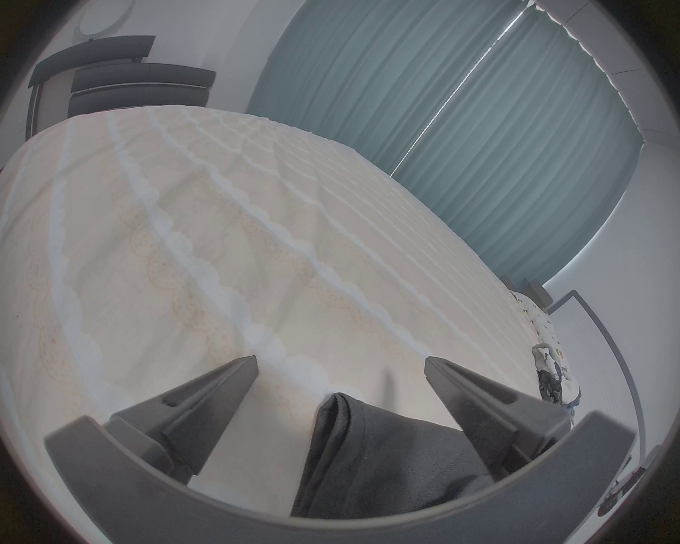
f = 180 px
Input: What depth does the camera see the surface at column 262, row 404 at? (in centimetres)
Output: 7.0 centimetres.
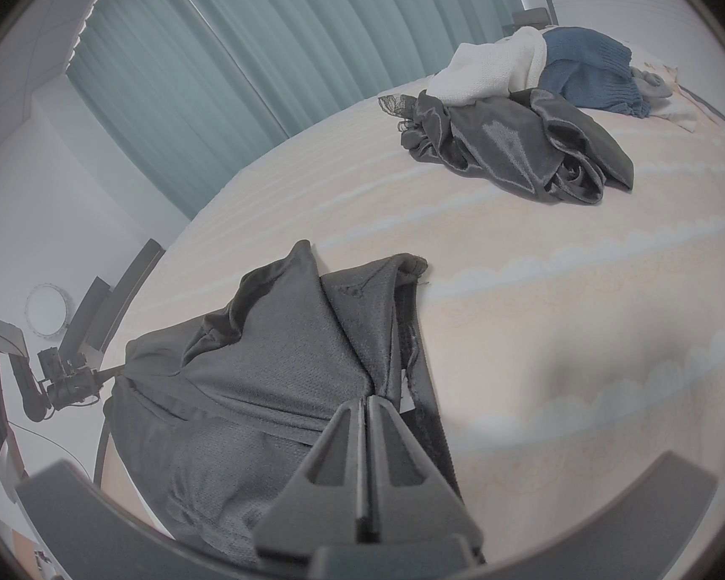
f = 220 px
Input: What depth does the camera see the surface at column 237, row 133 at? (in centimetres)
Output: 128.5 centimetres.
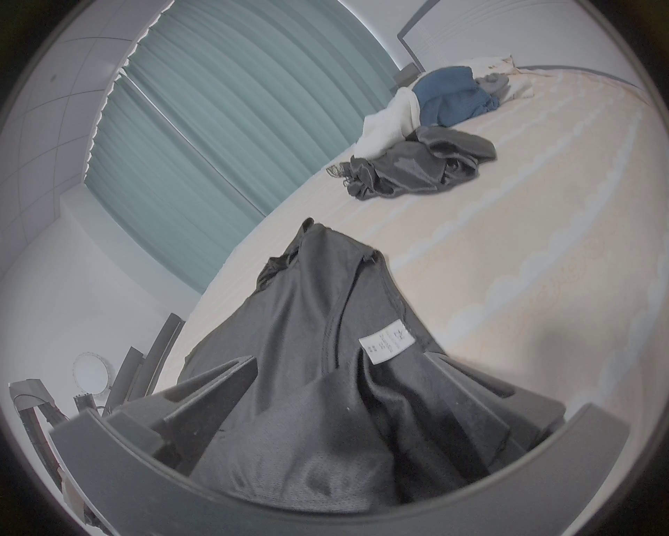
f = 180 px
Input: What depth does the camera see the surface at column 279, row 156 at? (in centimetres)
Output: 132.4 centimetres.
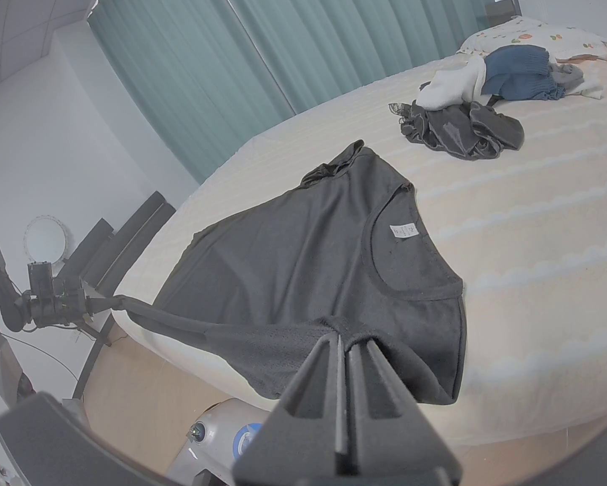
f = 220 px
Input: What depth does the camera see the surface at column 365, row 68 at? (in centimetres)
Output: 121.0 centimetres.
